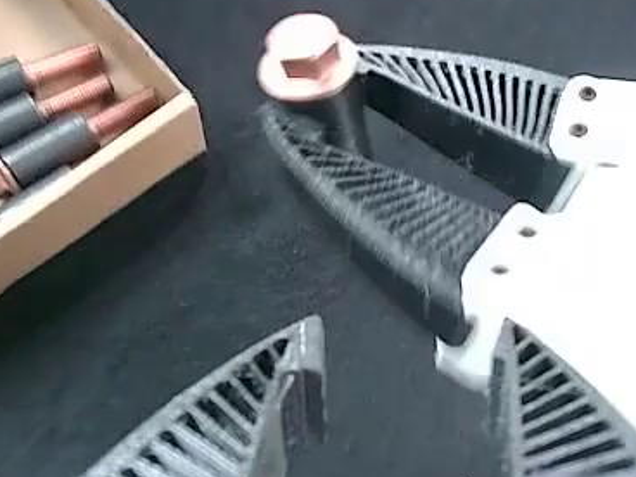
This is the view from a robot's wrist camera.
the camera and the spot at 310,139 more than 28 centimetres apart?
No
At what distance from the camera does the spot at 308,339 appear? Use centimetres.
12.6 centimetres
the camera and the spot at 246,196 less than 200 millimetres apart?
No
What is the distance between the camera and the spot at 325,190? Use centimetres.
17.8 centimetres
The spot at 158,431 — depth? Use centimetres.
10.2 centimetres
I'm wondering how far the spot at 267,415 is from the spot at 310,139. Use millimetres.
96 millimetres
